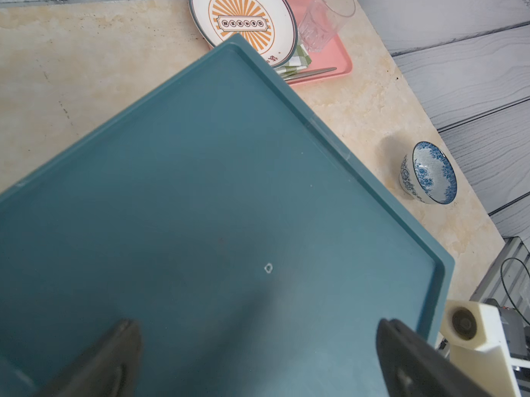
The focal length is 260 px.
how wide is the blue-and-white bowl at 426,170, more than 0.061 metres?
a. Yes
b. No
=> a.
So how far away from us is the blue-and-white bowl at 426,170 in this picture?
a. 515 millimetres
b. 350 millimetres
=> a.
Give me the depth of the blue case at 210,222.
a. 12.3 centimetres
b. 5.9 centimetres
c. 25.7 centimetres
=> a.
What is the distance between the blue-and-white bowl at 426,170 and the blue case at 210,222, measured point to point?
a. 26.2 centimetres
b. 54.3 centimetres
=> b.
